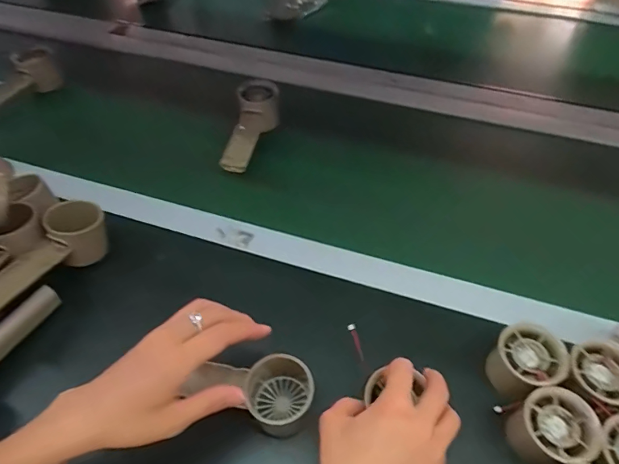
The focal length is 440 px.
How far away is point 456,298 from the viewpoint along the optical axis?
18.74 inches

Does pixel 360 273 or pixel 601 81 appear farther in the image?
pixel 601 81

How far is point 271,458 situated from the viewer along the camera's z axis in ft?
1.267

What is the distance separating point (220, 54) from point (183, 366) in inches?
24.60

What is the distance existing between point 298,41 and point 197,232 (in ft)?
2.062

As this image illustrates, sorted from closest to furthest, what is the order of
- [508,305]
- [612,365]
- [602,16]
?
[612,365]
[508,305]
[602,16]

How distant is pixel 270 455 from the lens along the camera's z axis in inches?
15.24

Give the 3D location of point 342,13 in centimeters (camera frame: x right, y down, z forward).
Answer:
(7.2, -47.9, 96.4)

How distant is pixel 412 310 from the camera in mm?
471

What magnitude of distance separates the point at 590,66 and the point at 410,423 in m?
0.980

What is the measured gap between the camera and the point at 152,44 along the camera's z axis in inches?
31.95

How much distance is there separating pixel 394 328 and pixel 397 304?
26mm

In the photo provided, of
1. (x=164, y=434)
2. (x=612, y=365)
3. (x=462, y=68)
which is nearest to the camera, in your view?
(x=164, y=434)

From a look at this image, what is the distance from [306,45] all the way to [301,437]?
86.5 centimetres

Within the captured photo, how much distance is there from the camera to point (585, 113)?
68.9cm

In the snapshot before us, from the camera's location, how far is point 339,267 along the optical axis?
50.0 centimetres

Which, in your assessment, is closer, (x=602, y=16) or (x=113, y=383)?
(x=113, y=383)

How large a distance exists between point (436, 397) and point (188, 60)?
685 mm

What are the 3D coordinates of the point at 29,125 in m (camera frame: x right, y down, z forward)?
(-0.443, -0.170, 0.696)

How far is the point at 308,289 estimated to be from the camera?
490mm

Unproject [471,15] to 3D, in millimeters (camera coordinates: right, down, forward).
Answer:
(401, -536, 1087)

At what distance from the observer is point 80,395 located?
316 mm

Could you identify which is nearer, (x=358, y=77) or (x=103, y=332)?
(x=103, y=332)
